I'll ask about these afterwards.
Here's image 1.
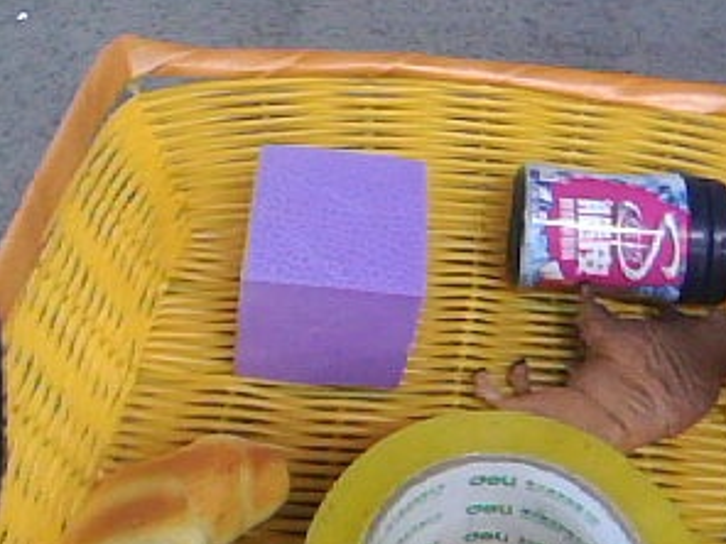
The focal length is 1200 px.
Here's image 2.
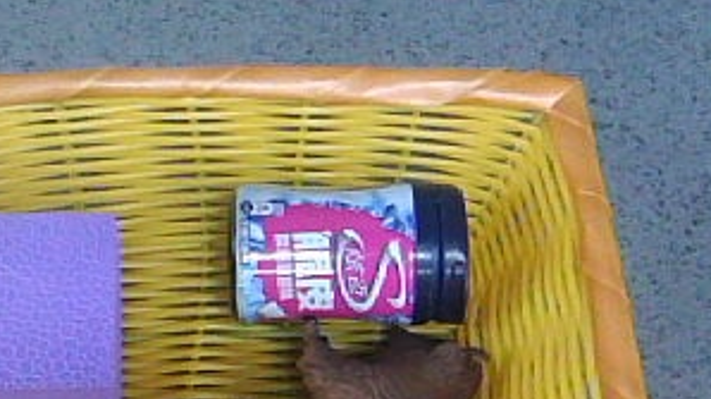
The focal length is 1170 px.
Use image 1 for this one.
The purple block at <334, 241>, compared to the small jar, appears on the left side in the image.
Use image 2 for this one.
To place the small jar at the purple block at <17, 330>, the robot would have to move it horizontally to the left in the image.
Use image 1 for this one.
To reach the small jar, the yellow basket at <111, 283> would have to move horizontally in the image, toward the right.
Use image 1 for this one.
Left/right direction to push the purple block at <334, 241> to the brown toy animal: right.
